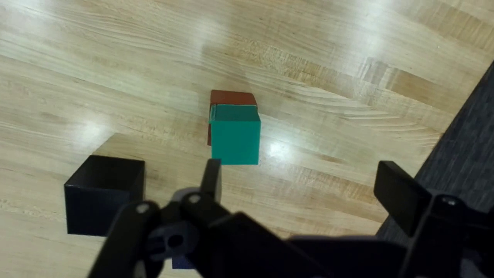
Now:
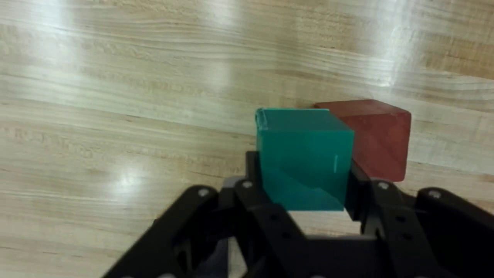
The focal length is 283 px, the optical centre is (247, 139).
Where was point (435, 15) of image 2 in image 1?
[295, 44]
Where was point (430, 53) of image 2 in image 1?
[291, 68]
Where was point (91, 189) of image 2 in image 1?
[44, 127]
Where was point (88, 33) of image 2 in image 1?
[49, 14]
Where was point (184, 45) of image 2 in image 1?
[120, 34]
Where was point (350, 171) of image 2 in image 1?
on the gripper
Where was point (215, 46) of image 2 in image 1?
[143, 39]
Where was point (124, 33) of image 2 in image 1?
[76, 19]
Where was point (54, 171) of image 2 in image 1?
[16, 110]
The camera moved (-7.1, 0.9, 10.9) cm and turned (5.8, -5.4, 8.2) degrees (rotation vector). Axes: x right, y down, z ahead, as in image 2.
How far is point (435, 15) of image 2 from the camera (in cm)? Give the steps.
Match in image 1: (295, 44)
Lens distortion: small
With the camera's turn undone = (295, 44) rotated by (-5.8, 5.4, -8.2) degrees = (309, 66)
Shift in x = 309 - 435 = -126 px
Pixels from centre = 309 - 247 = 62 px
Depth = (focal length * move right - pixels from centre * move ahead) / shift = (283 * (-7.1) - 62 * 10.9) / (-126) = (-2009.3 - 675.8) / (-126) = -2685.1 / (-126) = 21.3 cm
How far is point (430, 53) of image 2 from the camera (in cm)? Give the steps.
Match in image 1: (291, 68)
Lens distortion: small
With the camera's turn undone = (291, 68) rotated by (-5.8, 5.4, -8.2) degrees = (309, 89)
Shift in x = 309 - 430 = -121 px
Pixels from centre = 309 - 247 = 62 px
Depth = (focal length * move right - pixels from centre * move ahead) / shift = (283 * (-7.1) - 62 * 10.9) / (-121) = (-2009.3 - 675.8) / (-121) = -2685.1 / (-121) = 22.2 cm
